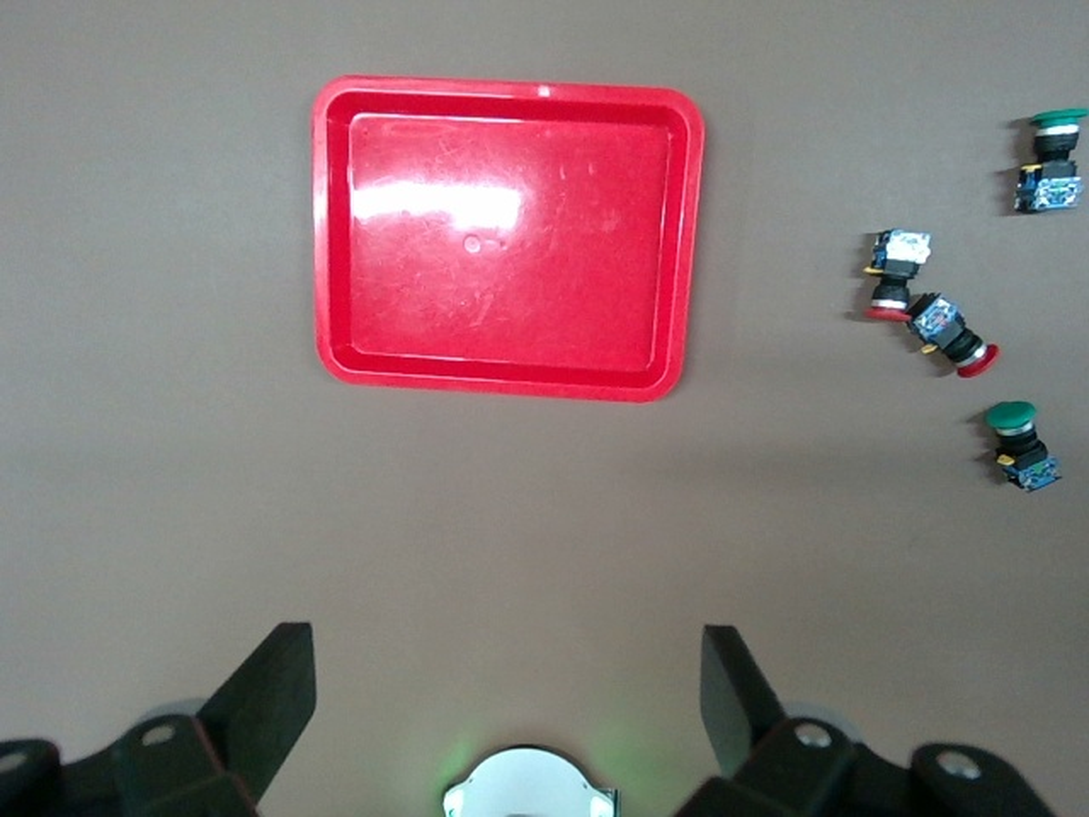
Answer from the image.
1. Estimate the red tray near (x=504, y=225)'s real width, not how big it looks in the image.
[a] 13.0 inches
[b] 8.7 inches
[a] 13.0 inches
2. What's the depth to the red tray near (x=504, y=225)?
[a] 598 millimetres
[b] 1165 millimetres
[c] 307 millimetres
[a] 598 millimetres
